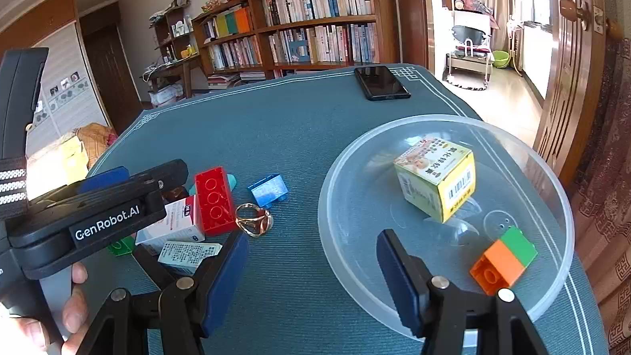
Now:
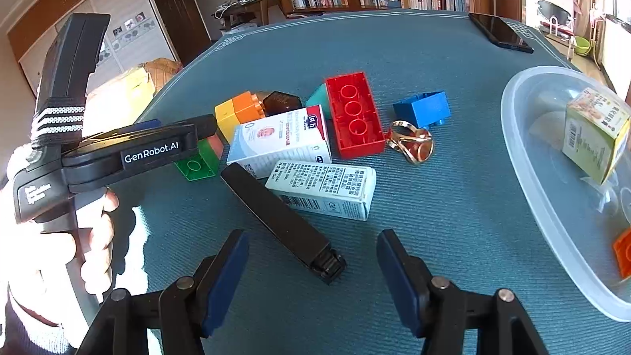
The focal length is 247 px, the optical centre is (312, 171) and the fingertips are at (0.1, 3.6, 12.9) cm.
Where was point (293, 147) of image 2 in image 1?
[175, 231]
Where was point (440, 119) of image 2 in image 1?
[281, 196]
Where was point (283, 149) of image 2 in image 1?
[169, 233]
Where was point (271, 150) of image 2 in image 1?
[161, 234]
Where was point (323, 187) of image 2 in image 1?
[189, 260]
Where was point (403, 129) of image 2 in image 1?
[249, 210]
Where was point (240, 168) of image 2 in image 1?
[143, 248]
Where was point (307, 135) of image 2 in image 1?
[183, 222]
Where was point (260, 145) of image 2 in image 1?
[155, 230]
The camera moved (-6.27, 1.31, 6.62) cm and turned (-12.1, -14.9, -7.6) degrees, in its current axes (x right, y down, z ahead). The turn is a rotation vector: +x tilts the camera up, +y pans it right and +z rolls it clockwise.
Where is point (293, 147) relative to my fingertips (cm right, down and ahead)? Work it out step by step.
Match in image 1: (175, 231)
Lens distortion: too large to triangulate
Estimated depth ≈ 16.5 cm
Right of the camera = (x − centre x) × depth ÷ focal length = (293 − 312) × 16.5 ÷ 247 = -1.3 cm
Down from the camera = (y − centre y) × depth ÷ focal length = (147 − 171) × 16.5 ÷ 247 = -1.6 cm
Offset = (right, down, depth) − fingertips = (-1.3, -1.6, 16.5) − (0.1, 3.6, 12.9) = (-1.4, -5.2, 3.6) cm
Is that point where the fingertips would close? no
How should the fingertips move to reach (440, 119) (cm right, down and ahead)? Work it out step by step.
Match in image 1: (281, 196)
Lens distortion: too large to triangulate
Estimated depth ≈ 16.4 cm
Right of the camera ≈ 9.7 cm
Down from the camera ≈ -3.8 cm
Offset = (right, down, depth) − fingertips = (9.7, -3.8, 16.4) − (0.1, 3.6, 12.9) = (9.6, -7.4, 3.5) cm
Is that point where the fingertips would close? no
